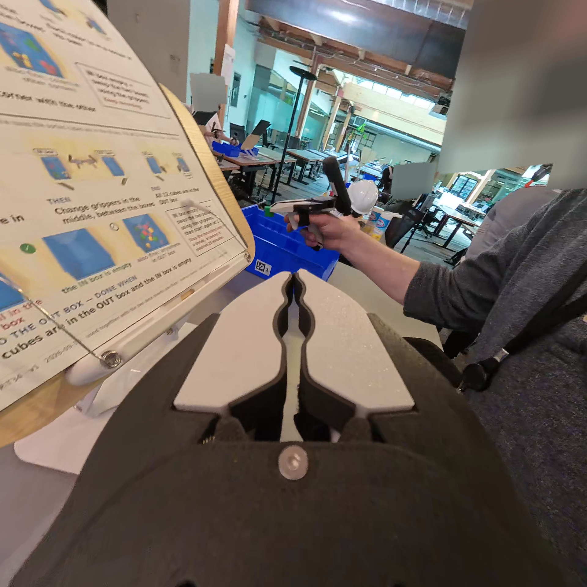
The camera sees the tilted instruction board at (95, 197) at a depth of 19.1 cm.
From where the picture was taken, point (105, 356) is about 15.3 cm away.
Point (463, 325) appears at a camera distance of 50.6 cm.
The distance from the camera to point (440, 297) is 51.0 cm.
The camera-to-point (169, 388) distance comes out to 6.7 cm.
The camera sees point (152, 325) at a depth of 18.2 cm.
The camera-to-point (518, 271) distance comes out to 35.6 cm.
